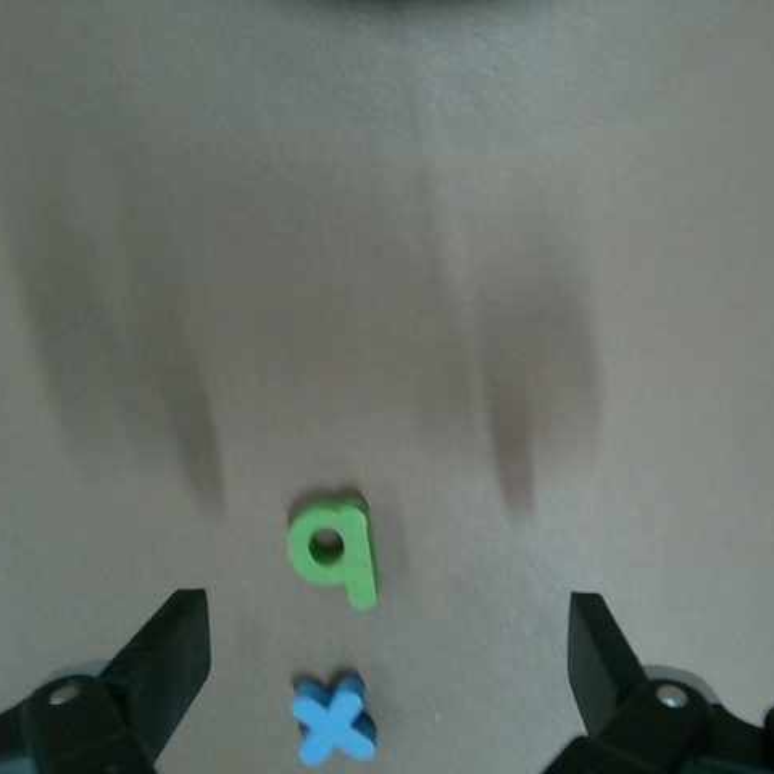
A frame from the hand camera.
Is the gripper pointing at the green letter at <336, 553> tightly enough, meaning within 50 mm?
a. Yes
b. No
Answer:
a. Yes
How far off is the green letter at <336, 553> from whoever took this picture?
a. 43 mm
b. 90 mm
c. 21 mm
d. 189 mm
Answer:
d. 189 mm
